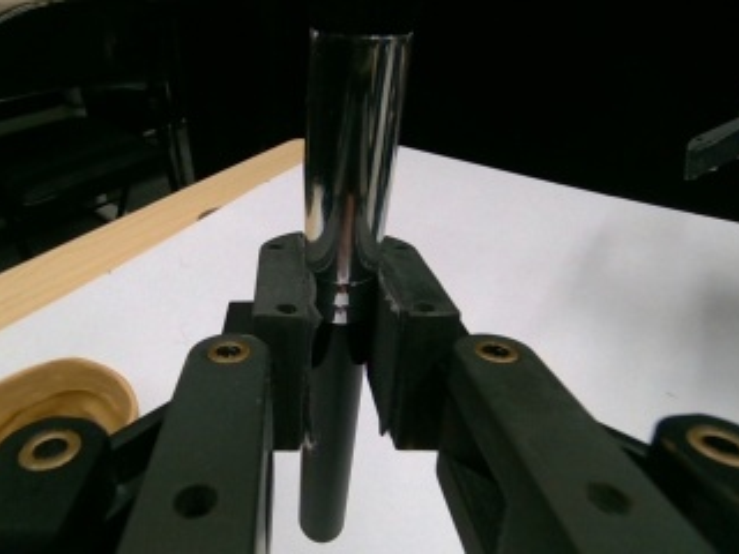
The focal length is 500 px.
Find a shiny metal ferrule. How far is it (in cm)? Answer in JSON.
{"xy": [359, 63], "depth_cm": 7.2}
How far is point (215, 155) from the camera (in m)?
1.499
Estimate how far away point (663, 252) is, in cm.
43.5
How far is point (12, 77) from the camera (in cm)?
94.5
